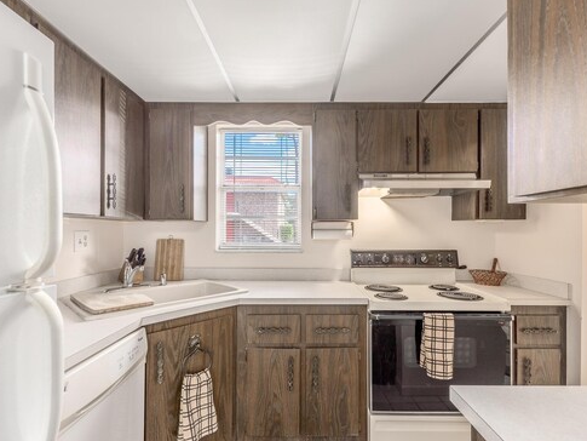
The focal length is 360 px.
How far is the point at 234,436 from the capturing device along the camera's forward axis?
81.1 inches

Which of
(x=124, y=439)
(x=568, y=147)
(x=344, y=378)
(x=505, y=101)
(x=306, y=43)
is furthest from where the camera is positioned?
(x=505, y=101)

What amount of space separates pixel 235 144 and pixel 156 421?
2002 millimetres

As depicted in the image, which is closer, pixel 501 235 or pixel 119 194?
pixel 119 194

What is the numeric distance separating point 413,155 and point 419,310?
1103mm

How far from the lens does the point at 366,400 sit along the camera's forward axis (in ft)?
6.83

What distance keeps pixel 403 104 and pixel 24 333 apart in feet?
8.39

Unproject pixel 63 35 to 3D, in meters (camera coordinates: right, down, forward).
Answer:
(-1.07, -0.86, 1.71)

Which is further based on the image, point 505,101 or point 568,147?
point 505,101

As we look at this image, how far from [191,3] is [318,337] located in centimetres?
179

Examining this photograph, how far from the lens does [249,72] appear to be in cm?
208

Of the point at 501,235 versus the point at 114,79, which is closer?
the point at 114,79

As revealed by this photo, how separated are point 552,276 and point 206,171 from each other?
2546 mm

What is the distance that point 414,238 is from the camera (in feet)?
9.41

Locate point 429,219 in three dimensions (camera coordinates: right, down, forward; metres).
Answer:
(1.09, 0.00, 2.88)

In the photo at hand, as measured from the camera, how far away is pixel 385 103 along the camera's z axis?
2.58m

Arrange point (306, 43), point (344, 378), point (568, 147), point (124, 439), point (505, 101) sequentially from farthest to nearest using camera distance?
point (505, 101) → point (344, 378) → point (306, 43) → point (124, 439) → point (568, 147)

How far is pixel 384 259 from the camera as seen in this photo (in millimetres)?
2779

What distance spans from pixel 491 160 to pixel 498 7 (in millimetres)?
1277

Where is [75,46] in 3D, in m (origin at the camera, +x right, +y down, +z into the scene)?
(-1.08, -0.85, 1.81)

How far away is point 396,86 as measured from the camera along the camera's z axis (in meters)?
2.30

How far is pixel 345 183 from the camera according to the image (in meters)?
2.59

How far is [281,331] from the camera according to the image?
2.13 metres
